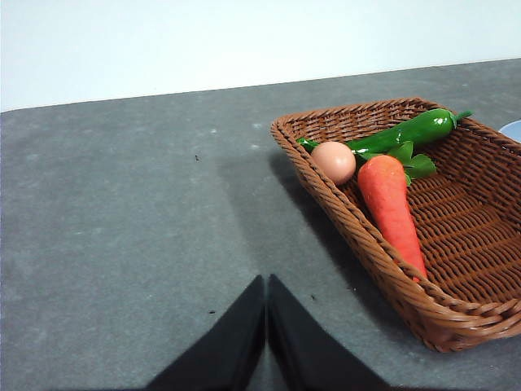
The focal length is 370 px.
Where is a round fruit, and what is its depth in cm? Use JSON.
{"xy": [334, 161], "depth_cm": 35.2}
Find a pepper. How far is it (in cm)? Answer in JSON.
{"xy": [415, 131], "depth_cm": 37.9}
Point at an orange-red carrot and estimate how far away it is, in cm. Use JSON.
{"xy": [391, 204], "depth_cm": 29.4}
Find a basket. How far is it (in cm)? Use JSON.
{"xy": [358, 231], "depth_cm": 23.4}
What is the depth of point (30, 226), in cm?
35.8
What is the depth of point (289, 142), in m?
0.348
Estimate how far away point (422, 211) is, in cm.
33.5
